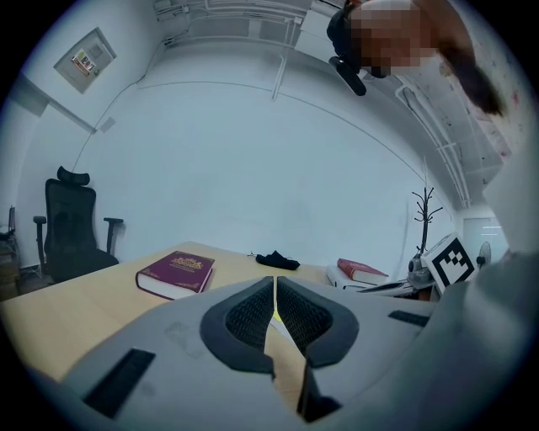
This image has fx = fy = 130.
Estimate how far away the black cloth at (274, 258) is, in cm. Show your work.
Actual size ~ 25.5 cm
Edges: (257, 255), (299, 264)
Size in pixels = sqrt((299 - 257)**2 + (264 - 255)**2) = 43 px
Depth = focal length * actual size / size in pixels = 130 * 25.5 / 43 = 77.1 cm
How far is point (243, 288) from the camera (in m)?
0.08
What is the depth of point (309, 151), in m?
0.89
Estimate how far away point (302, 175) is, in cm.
87.2
